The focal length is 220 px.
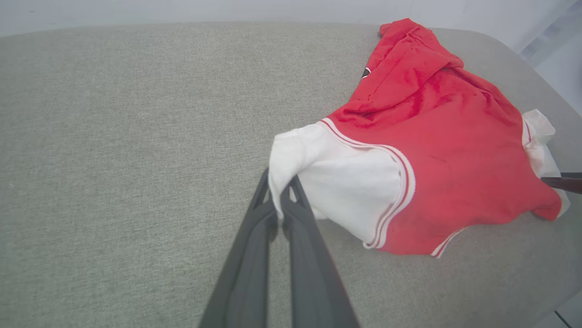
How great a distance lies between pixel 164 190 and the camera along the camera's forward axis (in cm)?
19.8

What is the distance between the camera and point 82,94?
9.40 inches

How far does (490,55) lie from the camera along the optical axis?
45.1 cm

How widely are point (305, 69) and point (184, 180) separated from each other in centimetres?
21.3

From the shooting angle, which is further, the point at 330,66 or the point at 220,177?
the point at 330,66

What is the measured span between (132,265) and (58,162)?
125 millimetres

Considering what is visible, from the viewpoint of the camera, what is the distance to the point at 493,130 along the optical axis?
29.0cm

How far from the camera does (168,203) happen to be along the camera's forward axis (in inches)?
7.62

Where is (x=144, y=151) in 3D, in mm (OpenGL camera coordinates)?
(-141, 5, -213)

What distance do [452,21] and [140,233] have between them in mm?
961

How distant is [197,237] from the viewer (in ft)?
0.608

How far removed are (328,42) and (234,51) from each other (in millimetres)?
154

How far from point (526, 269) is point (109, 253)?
414 mm

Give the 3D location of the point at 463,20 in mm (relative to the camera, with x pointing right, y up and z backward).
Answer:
(566, 444, -691)

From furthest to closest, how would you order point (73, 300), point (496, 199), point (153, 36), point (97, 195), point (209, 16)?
1. point (209, 16)
2. point (153, 36)
3. point (496, 199)
4. point (97, 195)
5. point (73, 300)

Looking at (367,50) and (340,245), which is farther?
(367,50)

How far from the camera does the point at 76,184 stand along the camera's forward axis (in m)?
0.189

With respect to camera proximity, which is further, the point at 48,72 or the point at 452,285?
the point at 48,72

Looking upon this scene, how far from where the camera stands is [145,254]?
0.570ft

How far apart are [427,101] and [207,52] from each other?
1.016 ft

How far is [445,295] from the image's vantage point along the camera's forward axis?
20.4 centimetres

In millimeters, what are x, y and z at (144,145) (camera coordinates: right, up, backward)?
(-143, 12, -216)

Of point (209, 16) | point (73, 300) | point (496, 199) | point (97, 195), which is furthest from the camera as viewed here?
point (209, 16)
